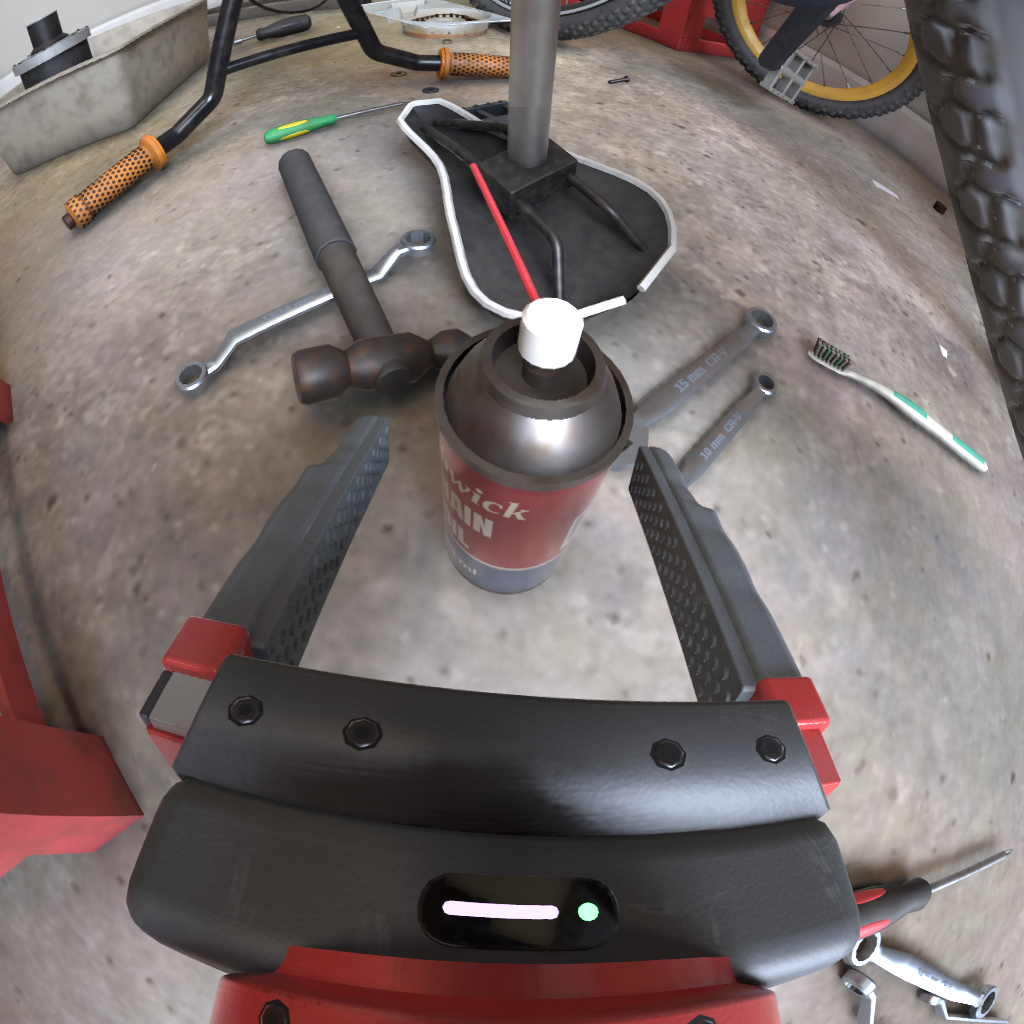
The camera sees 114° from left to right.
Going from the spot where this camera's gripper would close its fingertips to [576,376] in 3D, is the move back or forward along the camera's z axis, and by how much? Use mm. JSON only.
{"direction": "back", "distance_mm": 39}

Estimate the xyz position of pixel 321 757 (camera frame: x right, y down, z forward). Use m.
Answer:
(-0.021, 0.028, 0.051)

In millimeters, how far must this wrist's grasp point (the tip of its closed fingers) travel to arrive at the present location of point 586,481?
41

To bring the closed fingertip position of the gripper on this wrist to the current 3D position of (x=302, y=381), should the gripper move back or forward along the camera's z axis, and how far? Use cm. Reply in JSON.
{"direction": "forward", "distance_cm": 4.5}

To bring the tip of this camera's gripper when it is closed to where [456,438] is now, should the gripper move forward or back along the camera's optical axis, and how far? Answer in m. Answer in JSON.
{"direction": "back", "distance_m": 0.039}

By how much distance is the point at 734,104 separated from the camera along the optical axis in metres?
0.545

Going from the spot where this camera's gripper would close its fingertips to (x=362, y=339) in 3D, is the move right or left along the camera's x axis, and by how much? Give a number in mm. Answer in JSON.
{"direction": "left", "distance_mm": 72}

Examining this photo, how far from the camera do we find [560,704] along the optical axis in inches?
2.45

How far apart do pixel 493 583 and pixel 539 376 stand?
0.104 m

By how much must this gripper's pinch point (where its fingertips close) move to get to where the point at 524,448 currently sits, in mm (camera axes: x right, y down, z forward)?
(3, 4, -45)

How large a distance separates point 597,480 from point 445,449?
4.2 centimetres

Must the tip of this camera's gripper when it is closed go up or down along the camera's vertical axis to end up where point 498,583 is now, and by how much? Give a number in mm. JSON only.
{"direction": "down", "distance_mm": 48}

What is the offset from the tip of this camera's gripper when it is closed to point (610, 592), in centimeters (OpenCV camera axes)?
(4.3, 5.5, 5.7)

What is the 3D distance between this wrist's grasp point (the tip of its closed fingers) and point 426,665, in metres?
0.097

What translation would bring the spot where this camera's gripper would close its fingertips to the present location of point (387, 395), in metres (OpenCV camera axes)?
(-0.065, -0.041, 0.090)

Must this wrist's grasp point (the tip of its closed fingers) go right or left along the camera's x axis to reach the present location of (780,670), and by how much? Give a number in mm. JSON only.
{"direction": "right", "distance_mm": 49}

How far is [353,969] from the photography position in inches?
1.11

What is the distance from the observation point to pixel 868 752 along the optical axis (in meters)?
0.198

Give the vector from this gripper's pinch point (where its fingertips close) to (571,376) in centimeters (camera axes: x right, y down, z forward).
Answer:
(1.5, -1.5, -3.9)

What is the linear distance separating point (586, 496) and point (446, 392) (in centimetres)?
4.8
